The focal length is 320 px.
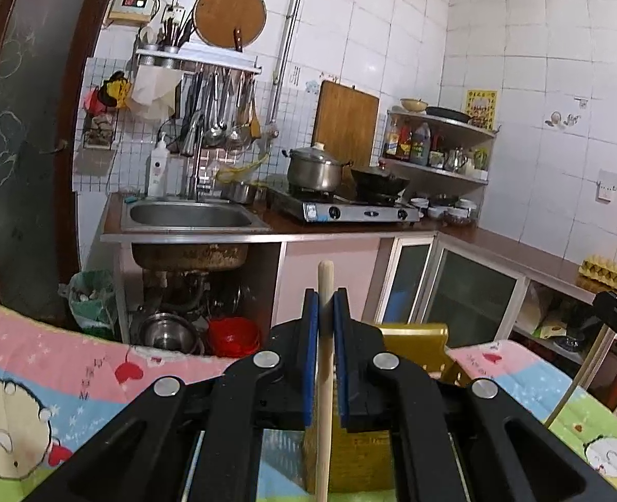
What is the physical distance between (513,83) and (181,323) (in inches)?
92.26

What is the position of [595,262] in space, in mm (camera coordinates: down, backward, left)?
(101, -1082, -1388)

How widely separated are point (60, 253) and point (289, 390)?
5.273 feet

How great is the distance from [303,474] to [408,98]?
201.3cm

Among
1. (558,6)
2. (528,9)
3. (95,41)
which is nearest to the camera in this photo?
(95,41)

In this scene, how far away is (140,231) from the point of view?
85.2cm

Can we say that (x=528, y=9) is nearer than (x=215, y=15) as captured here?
No

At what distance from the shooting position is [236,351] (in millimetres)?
1228

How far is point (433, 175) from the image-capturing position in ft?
7.123

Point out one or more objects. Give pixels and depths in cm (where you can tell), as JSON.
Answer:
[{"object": "pastel cartoon-print cloth", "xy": [16, 388]}, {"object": "yellow box", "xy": [367, 455], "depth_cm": 23.4}, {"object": "gas stove", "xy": [351, 209], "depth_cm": 132.3}, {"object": "steel sink", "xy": [189, 217], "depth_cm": 111.0}, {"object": "pale wooden chopstick", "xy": [323, 434]}]

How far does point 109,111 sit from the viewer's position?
3.443ft

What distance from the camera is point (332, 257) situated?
1.321 m

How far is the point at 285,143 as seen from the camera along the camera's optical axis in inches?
62.75

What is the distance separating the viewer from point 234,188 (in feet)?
4.759

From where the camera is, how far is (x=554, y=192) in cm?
145.4

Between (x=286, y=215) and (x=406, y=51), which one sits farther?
(x=406, y=51)

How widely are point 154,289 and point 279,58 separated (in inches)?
51.61

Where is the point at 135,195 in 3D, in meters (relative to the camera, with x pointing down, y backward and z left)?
(-0.227, -1.245, 0.766)
